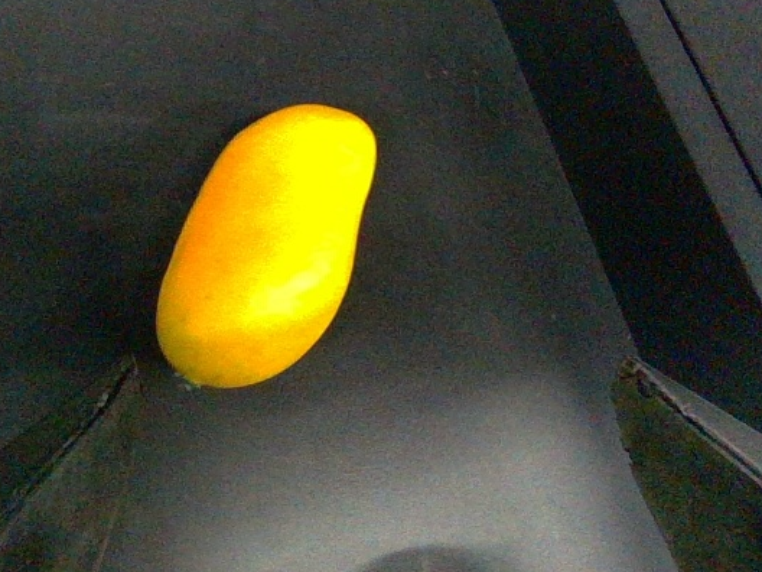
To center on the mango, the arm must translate left.
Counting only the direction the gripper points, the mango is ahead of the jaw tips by 7.1 centimetres.
